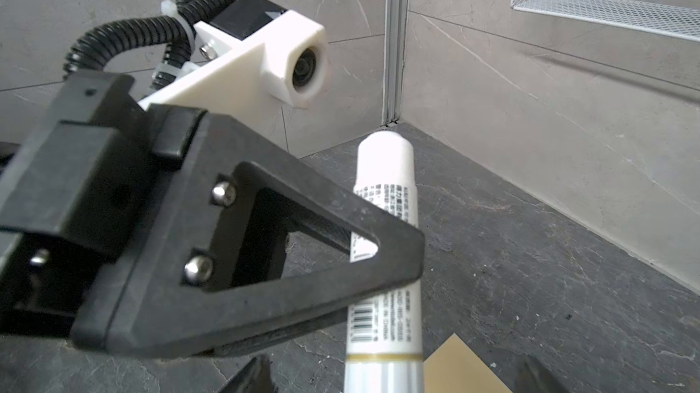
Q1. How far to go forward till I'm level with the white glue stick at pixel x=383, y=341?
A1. About 6 mm.

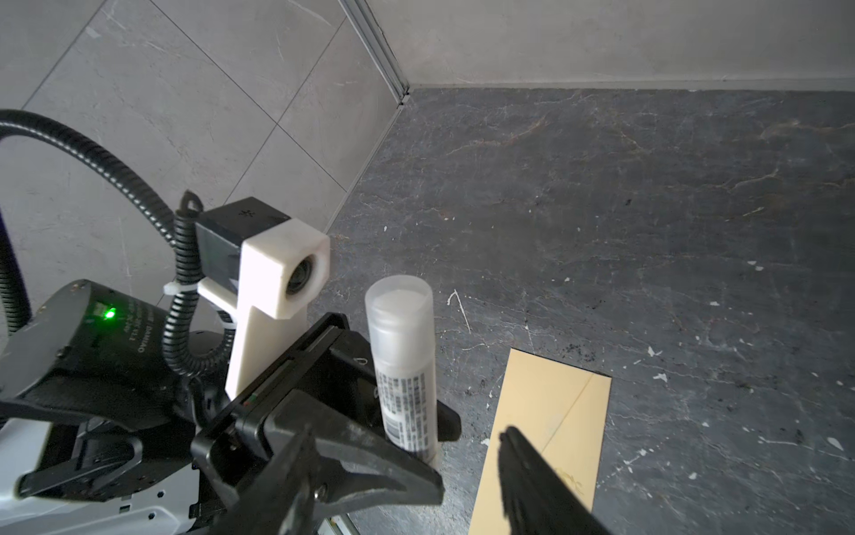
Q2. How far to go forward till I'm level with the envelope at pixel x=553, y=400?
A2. About 181 mm.

